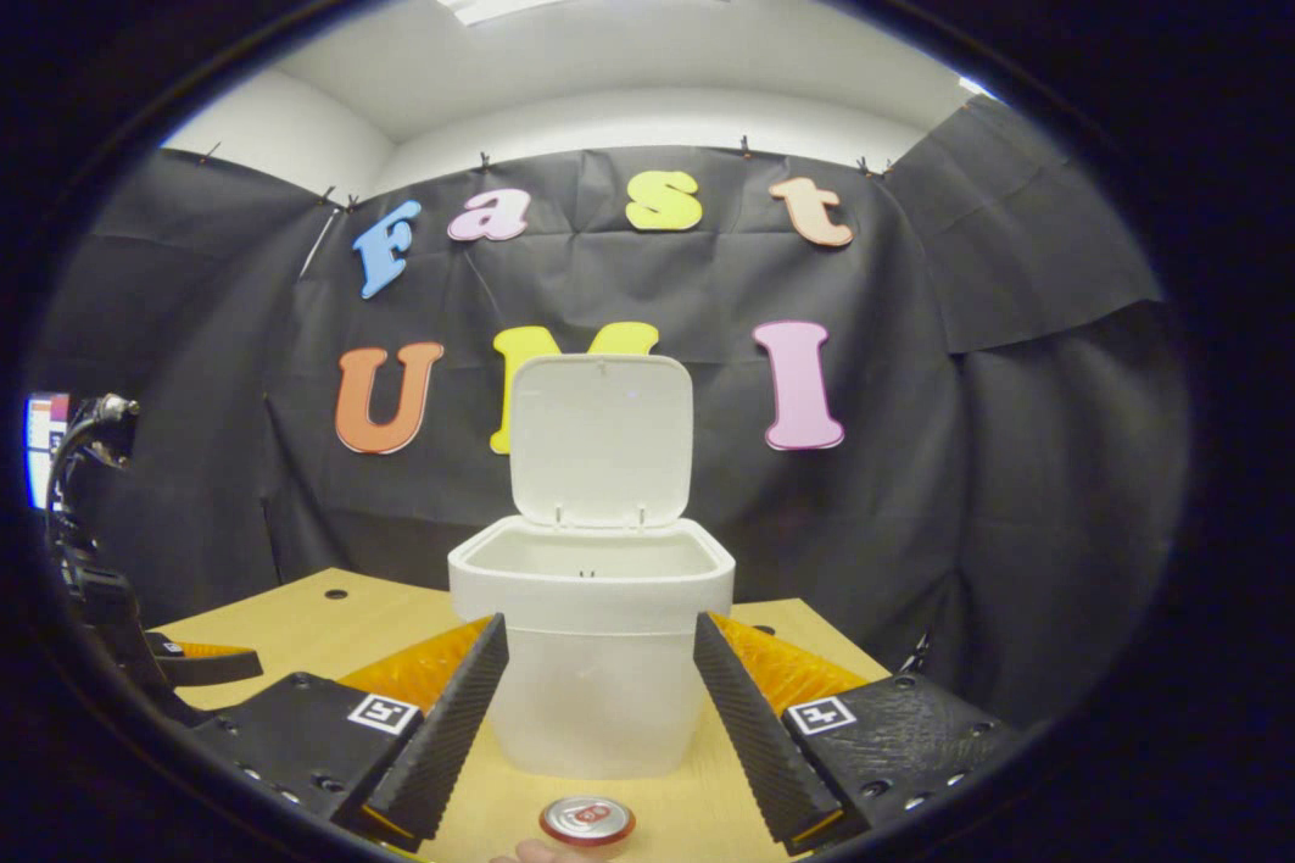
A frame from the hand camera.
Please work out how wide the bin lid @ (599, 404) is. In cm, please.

19.1 cm wide.

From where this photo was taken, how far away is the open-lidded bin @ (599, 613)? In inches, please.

About 9.0 in.

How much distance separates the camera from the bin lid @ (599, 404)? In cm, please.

Its depth is about 39.9 cm.

